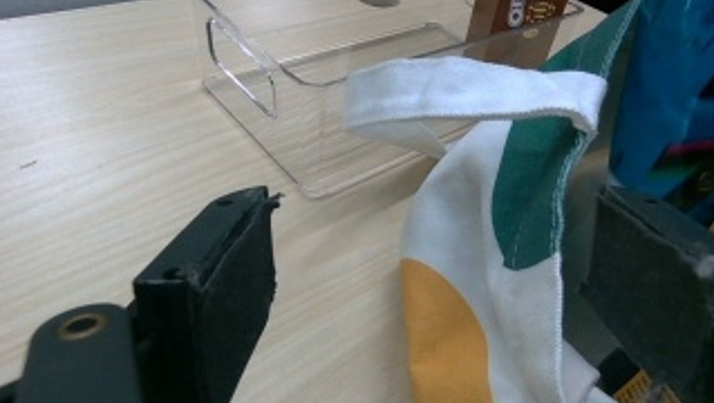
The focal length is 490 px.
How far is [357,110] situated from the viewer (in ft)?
0.649

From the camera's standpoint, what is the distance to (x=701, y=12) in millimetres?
131

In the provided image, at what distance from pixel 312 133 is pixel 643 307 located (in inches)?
8.31

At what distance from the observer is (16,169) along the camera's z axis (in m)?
0.294

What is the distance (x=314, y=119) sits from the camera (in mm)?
260

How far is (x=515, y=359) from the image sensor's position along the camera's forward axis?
154 millimetres

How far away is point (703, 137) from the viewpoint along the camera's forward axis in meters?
0.145

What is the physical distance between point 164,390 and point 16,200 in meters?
0.261

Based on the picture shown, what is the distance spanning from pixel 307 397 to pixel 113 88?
0.895ft

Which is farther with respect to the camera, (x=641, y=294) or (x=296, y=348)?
(x=296, y=348)

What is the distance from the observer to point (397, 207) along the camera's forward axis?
0.299 m

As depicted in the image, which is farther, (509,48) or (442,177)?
(509,48)

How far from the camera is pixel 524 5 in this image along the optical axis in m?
0.344

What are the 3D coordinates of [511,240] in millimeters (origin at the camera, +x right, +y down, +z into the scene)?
(50, 12, 153)

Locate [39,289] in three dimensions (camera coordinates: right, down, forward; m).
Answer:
(-0.148, 0.041, 0.239)

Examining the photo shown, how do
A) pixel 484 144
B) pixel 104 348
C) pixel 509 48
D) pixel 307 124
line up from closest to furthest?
pixel 104 348
pixel 484 144
pixel 307 124
pixel 509 48

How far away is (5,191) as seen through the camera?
281mm

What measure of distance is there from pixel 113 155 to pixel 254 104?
91mm

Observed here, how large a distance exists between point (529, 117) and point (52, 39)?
40.9 cm

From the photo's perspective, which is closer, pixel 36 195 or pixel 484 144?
pixel 484 144

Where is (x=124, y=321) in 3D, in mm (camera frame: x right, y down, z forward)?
(-30, 16, 66)

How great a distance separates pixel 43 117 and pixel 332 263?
222 millimetres

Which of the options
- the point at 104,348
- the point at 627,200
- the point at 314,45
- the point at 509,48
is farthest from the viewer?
the point at 314,45
